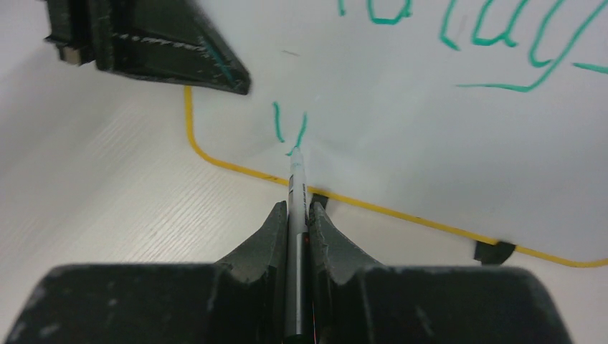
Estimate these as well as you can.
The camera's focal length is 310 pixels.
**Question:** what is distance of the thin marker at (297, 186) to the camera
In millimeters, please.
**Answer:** It's about 159 millimeters away.

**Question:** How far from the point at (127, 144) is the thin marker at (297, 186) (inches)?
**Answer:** That's roughly 7.6 inches.

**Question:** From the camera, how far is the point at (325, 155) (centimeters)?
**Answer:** Approximately 23.3 centimeters.

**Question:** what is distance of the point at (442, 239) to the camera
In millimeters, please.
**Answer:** Close to 278 millimeters.

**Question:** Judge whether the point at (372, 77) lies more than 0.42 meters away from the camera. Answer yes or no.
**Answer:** no

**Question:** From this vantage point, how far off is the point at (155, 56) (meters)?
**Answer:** 0.185 meters, roughly.

